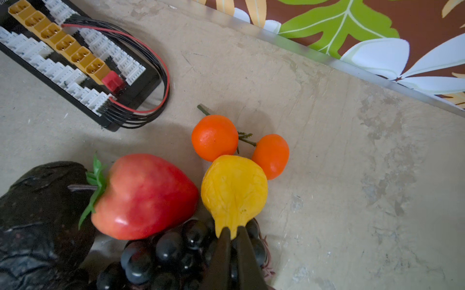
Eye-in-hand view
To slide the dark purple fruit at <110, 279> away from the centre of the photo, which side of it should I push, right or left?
right
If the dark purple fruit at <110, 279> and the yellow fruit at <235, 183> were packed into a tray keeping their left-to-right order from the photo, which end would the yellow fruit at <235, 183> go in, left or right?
right
